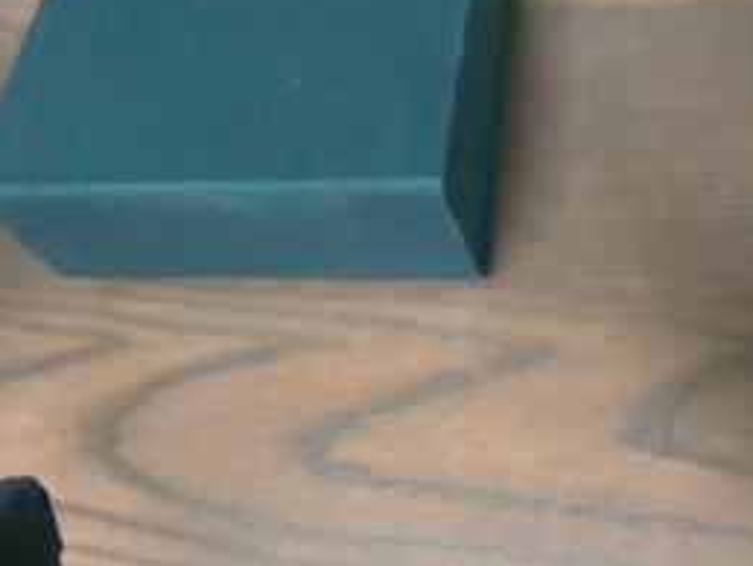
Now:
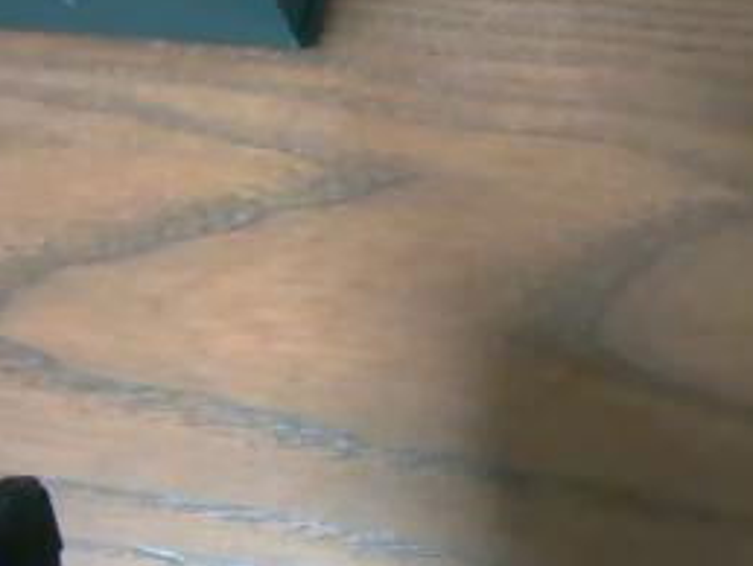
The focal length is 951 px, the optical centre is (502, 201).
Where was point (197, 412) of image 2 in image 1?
[447, 494]
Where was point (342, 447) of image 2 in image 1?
[531, 507]
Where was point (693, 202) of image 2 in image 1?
[717, 353]
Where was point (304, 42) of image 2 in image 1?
[483, 274]
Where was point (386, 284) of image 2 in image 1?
[545, 414]
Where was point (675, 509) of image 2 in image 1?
[720, 530]
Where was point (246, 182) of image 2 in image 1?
[459, 360]
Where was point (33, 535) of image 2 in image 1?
on the gripper
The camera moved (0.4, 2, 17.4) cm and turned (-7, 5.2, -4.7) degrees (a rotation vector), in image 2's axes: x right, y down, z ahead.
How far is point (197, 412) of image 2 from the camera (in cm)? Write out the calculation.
Match in image 1: (447, 494)
Lens distortion: small
Without the rotation = (447, 494) rotated by (7, -5.2, 4.7) degrees = (344, 364)
Parallax in x = 344 - 197 = 147 px
Pixels from centre = 344 - 502 = -158 px
Depth = (focal length · move right - pixels from centre · move ahead) / parallax = (951 · 0.4 - (-158) · 17.4) / 147 = (380.4 - (-2749.2)) / 147 = 3129.6 / 147 = 21.3 cm
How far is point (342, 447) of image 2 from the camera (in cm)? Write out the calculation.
Match in image 1: (531, 507)
Lens distortion: small
Without the rotation = (531, 507) rotated by (7, -5.2, 4.7) degrees = (425, 381)
Parallax in x = 425 - 342 = 83 px
Pixels from centre = 425 - 502 = -77 px
Depth = (focal length · move right - pixels from centre · move ahead) / parallax = (951 · 0.4 - (-77) · 17.4) / 83 = (380.4 - (-1339.8)) / 83 = 1720.2 / 83 = 20.7 cm
